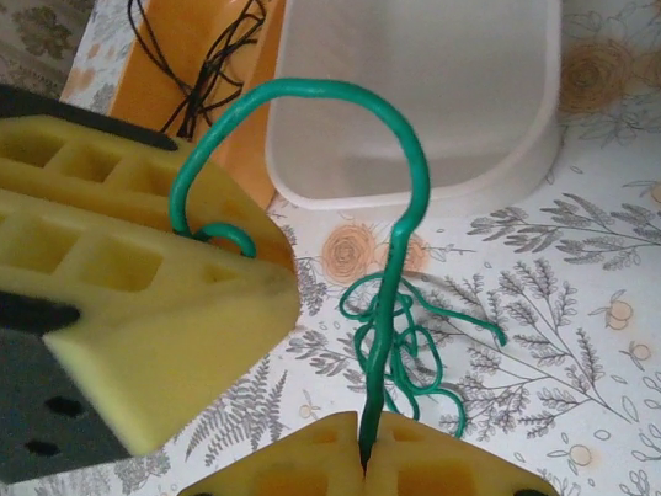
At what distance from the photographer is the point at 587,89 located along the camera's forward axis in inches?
9.86

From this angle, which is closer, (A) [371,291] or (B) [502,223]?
(B) [502,223]

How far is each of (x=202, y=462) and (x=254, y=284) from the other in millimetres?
308

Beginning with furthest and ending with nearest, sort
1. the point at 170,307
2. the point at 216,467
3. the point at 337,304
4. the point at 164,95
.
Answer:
the point at 164,95 > the point at 216,467 > the point at 337,304 > the point at 170,307

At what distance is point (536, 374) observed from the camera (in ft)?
0.758

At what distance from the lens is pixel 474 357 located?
251 mm

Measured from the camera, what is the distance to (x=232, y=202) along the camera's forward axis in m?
0.098

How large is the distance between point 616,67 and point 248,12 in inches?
12.31

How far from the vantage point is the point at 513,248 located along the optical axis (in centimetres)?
25.3

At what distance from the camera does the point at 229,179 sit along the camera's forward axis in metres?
0.103

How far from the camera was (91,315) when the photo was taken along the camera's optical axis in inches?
2.67

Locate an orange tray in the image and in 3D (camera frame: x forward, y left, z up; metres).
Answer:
(164, 35), at (0.424, 0.143, 0.184)

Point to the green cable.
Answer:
(318,88)

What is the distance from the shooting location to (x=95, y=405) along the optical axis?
71 mm

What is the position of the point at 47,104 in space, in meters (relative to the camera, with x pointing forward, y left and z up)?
(0.101, 0.058, 0.029)

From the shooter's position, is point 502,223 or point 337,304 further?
point 337,304

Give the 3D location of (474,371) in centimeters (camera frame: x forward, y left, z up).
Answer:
(24.9, -7.6, -6.5)

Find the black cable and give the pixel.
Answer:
(211, 69)

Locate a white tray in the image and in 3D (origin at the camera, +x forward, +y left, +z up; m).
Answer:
(428, 84), at (0.307, -0.064, 0.105)

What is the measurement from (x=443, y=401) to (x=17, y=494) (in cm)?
44.1

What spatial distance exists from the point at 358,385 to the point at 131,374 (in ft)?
0.752
